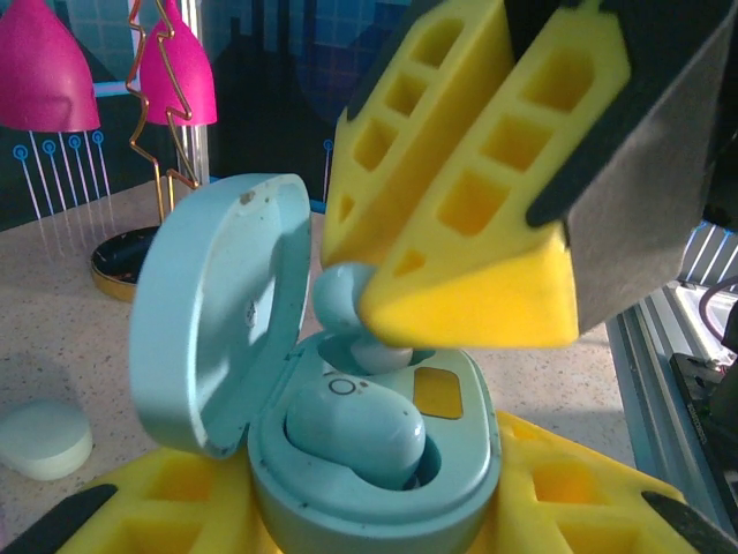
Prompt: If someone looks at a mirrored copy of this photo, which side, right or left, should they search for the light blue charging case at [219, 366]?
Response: right

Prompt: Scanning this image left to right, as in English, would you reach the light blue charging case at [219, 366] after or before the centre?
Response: before

